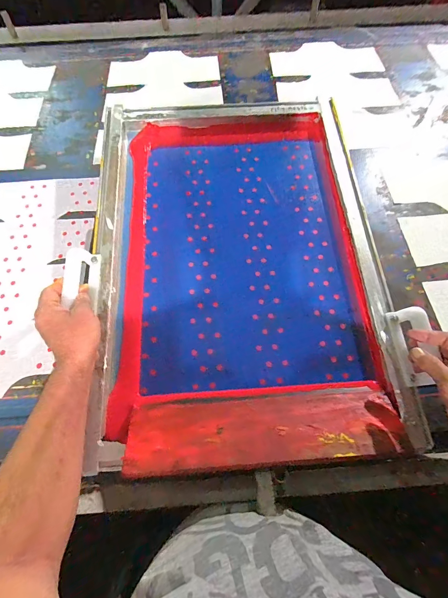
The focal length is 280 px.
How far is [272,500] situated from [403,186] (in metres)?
0.793

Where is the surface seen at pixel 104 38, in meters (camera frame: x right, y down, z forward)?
(-0.427, -0.933, 1.020)

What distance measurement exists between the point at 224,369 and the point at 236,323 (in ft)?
0.277

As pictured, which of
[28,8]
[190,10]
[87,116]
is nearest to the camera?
[87,116]

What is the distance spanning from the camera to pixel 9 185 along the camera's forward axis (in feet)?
2.249

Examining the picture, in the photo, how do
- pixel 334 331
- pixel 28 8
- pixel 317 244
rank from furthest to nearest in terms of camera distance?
1. pixel 28 8
2. pixel 317 244
3. pixel 334 331

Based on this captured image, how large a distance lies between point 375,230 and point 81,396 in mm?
657

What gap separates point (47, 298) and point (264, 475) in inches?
16.21

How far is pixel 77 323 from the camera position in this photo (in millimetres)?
424

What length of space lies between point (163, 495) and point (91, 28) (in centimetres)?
142.7

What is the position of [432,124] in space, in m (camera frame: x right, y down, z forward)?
(0.569, -0.477, 0.779)

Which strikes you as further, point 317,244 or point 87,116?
point 87,116

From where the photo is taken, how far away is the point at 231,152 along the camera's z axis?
2.180ft

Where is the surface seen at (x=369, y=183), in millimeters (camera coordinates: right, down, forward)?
(348, -276, 680)

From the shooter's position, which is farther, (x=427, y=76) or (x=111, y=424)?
(x=427, y=76)

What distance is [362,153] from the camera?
2.337 ft

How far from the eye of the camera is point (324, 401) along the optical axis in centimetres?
45.8

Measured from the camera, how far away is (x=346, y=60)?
0.887 m

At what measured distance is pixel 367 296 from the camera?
1.692ft

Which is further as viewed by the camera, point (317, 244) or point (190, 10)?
point (190, 10)

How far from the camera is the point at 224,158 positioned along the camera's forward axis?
2.149 feet

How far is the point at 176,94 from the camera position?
82.5 centimetres

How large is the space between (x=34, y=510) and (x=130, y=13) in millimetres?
1399
